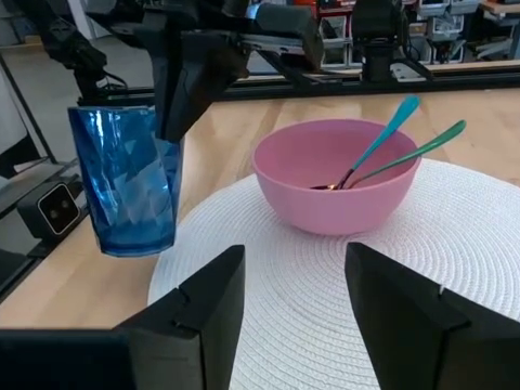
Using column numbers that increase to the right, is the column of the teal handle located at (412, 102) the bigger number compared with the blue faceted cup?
yes
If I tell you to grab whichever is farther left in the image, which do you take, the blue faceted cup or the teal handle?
the blue faceted cup
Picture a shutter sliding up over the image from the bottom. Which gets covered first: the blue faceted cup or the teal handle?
the blue faceted cup
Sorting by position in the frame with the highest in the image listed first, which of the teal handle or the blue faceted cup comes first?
the teal handle
